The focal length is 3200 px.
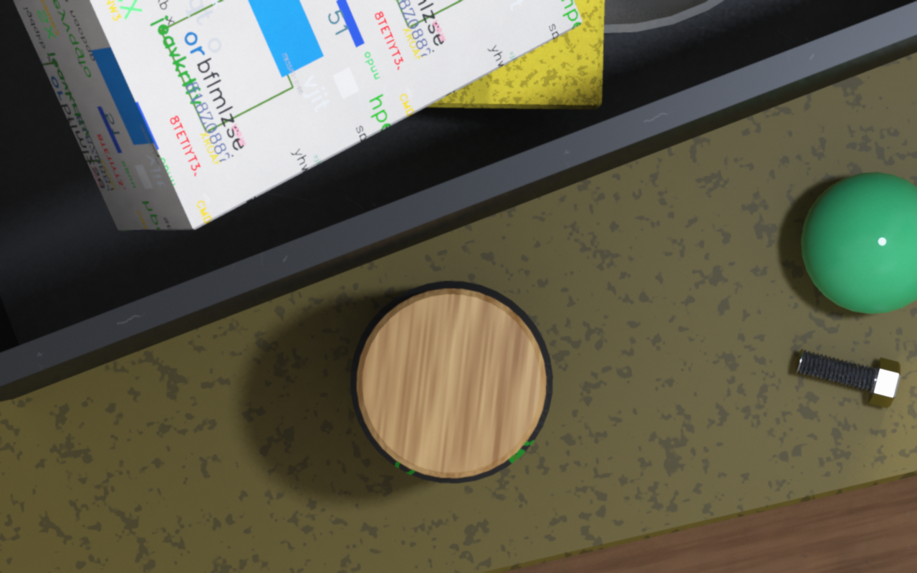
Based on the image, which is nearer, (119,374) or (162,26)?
(162,26)

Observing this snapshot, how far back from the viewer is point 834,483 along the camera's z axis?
1213mm

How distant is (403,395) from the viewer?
3.618ft

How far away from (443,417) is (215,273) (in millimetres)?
139

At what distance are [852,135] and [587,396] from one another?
0.141 meters

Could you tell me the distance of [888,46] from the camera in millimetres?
1012

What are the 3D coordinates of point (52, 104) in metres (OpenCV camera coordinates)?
(-0.154, -0.069, 1.211)

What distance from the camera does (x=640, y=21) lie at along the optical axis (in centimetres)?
116.2

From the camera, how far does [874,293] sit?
116.9 cm

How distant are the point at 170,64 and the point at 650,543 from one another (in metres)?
1.171

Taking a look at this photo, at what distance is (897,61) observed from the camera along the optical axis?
1.214 meters

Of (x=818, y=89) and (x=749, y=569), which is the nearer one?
(x=818, y=89)

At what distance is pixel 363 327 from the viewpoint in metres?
1.214

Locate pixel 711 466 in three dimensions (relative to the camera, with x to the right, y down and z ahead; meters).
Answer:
(0.096, 0.068, 1.213)

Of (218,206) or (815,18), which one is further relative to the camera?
(815,18)

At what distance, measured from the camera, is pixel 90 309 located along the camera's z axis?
1.211 metres

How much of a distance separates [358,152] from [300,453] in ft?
0.381
